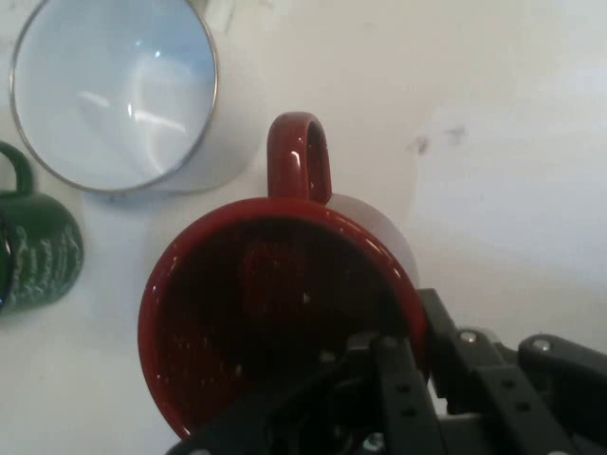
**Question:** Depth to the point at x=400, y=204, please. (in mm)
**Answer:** About 339mm.

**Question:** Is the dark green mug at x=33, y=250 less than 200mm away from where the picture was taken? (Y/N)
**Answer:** N.

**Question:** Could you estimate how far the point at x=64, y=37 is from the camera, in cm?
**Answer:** About 28.8cm.

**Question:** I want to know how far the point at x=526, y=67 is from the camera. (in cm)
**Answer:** About 32.3cm.

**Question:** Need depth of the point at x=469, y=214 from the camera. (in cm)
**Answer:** About 33.2cm.

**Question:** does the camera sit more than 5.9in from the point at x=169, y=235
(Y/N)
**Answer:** Y.

